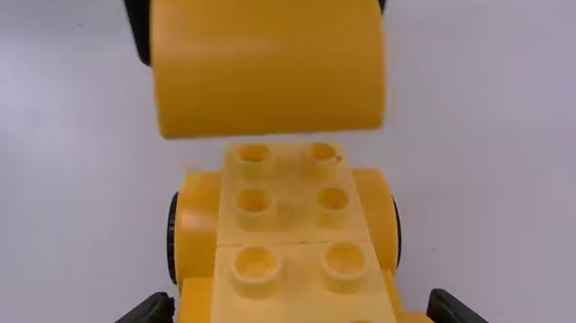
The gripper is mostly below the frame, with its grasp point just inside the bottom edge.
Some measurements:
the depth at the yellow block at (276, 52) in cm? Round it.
That's 5cm.
